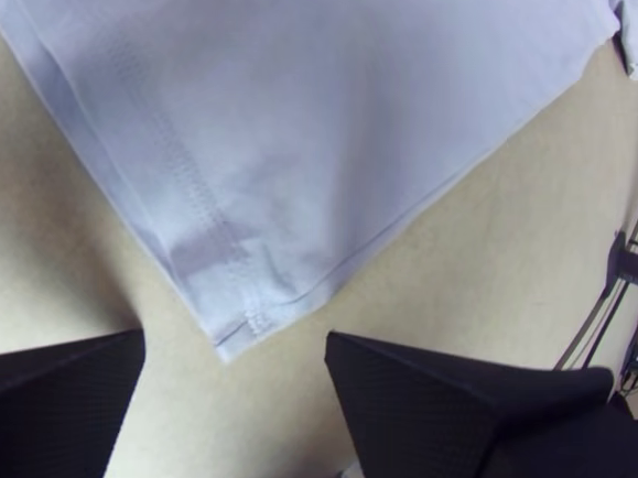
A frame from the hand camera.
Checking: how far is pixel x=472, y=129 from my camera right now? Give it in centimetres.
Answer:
about 15 centimeters
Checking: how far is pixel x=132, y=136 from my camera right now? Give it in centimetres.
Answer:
about 9 centimeters
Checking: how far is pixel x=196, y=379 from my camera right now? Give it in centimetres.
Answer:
about 12 centimeters
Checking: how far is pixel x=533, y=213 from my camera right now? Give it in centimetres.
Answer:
about 19 centimeters
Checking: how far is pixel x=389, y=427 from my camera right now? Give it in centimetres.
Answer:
about 8 centimeters
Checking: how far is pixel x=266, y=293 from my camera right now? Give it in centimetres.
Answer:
about 12 centimeters
